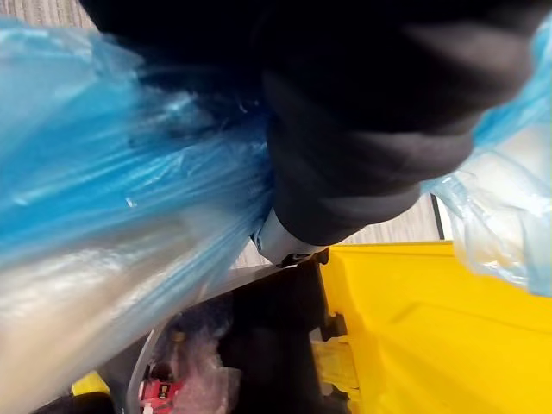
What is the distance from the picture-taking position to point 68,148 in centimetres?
10.3

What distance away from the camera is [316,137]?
0.217 feet

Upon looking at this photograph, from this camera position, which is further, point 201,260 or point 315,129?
point 201,260

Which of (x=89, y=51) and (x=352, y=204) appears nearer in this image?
(x=352, y=204)

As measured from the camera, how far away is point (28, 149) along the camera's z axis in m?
0.098

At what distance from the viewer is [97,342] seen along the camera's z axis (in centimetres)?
10.9

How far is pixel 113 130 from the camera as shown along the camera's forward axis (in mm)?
107

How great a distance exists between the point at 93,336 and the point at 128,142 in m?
0.082

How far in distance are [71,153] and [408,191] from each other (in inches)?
4.90

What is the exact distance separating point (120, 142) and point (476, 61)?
11.8cm

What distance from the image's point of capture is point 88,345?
108 millimetres

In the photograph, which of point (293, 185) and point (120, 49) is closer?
point (293, 185)

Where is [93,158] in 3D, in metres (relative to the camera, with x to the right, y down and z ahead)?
(-0.076, -0.022, 0.105)

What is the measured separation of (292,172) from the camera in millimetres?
81

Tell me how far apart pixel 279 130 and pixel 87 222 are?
8.9cm

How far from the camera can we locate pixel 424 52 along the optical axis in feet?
0.145

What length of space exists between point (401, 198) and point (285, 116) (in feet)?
0.139

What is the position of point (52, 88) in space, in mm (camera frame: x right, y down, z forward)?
(-89, -48, 99)

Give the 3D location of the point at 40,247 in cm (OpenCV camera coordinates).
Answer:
(-9.6, 1.4, 10.2)

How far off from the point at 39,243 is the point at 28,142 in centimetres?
3.9

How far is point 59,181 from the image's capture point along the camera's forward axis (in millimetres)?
102
